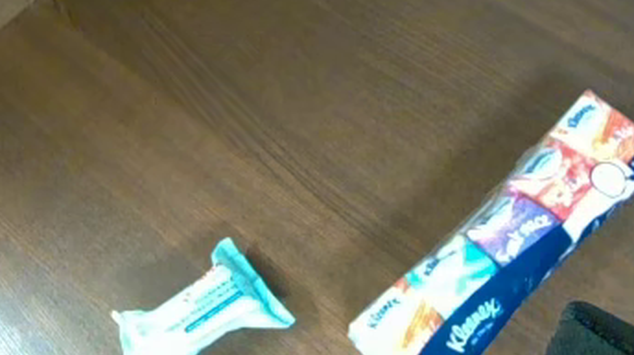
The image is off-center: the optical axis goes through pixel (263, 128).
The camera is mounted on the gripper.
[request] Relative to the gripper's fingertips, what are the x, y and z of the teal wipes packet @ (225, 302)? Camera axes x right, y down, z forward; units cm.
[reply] (-2.5, 9.4, 34.2)
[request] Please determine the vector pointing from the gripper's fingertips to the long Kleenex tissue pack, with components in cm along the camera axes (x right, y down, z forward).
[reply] (11.2, 10.3, 30.7)
